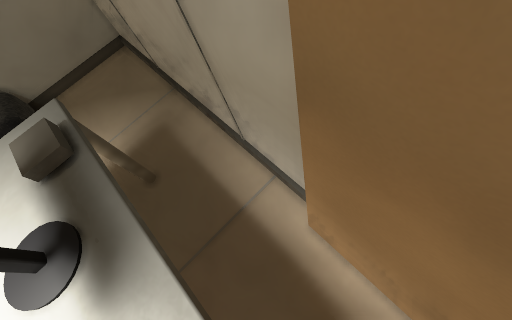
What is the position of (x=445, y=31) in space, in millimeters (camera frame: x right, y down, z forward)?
(144, -98, 191)

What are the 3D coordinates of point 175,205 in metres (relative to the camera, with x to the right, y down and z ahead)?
(-0.526, 0.297, 1.638)

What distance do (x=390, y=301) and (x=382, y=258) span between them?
604 mm

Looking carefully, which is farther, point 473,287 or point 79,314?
point 79,314

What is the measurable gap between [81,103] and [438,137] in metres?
2.729

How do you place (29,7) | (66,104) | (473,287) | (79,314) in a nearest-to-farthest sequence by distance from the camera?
(473,287)
(79,314)
(29,7)
(66,104)

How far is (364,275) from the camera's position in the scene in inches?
48.67

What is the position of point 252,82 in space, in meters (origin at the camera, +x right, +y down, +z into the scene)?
(-0.012, -0.266, 0.860)

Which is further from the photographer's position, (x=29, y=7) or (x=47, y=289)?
(x=29, y=7)

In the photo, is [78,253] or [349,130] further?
[78,253]

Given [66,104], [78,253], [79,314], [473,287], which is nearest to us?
[473,287]

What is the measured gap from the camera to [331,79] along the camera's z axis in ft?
1.094

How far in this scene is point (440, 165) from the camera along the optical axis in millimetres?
298

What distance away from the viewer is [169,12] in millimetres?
972

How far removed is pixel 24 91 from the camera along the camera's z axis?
220.7 cm

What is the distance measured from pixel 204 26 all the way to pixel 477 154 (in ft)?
2.677

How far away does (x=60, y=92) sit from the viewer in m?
2.393

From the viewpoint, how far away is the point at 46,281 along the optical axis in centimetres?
74.5

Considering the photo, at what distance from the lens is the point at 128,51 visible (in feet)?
8.126

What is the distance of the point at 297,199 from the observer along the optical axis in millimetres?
1491

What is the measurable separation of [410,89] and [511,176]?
12.4cm

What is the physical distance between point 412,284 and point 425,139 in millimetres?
652

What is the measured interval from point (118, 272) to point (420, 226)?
2.549 ft
